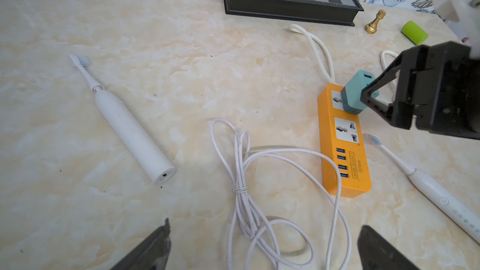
**Q: how far are the fingertips from the orange power strip?
(A) 4.1 inches (B) 1.3 inches (C) 7.4 inches (D) 2.3 inches**
(C) 7.4 inches

**Gripper needs to go left or right to reach the white electric toothbrush at <160, 169>?
(A) right (B) left**
(B) left

**would 10 inches of forward travel leave the gripper short of the teal charger block at <352, 103>
(A) Yes (B) No**
(B) No

**left or right to line up w/ the teal charger block at <352, 103>?
(A) left (B) right**
(B) right

